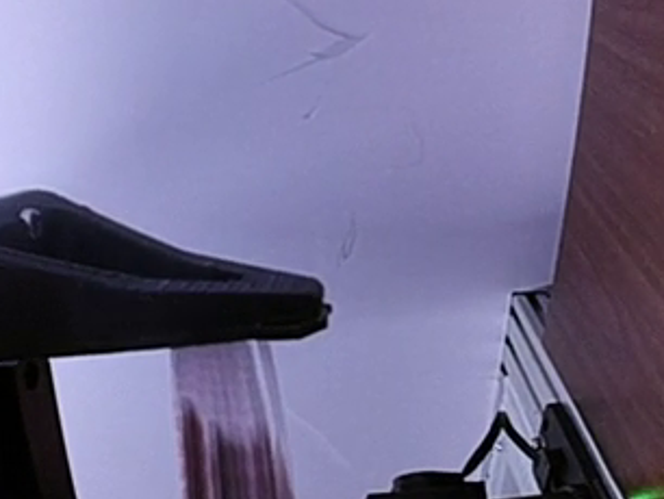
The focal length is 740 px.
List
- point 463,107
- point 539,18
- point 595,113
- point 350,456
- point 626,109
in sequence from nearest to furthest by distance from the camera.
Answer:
point 626,109
point 595,113
point 539,18
point 463,107
point 350,456

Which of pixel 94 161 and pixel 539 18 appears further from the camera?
pixel 94 161

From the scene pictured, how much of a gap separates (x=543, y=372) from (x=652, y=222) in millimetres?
199

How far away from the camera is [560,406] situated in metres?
0.49

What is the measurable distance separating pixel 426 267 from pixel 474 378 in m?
0.13

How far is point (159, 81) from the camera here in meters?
0.49

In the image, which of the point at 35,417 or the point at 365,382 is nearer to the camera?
the point at 35,417

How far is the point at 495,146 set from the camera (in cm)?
52.8

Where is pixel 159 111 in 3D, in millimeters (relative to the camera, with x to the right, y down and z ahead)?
(-121, -95, 500)

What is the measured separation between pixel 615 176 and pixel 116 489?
1.719ft

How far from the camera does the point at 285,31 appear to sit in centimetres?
47.7

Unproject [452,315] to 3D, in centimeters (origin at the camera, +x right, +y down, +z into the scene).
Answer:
(9.9, 5.5, 60.2)

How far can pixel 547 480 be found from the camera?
474 millimetres

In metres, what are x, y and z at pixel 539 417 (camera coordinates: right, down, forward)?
(0.157, 0.129, 0.538)

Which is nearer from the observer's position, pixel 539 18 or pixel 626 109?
pixel 626 109

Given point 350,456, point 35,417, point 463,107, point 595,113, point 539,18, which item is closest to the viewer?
point 35,417

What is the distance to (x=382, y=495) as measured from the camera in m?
0.39

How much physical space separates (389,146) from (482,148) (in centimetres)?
6.9

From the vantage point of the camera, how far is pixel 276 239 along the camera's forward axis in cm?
55.6

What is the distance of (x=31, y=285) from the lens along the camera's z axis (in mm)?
116

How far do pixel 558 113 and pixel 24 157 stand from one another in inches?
15.52

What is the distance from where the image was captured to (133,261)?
0.500 ft

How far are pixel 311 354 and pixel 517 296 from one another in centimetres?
17.8
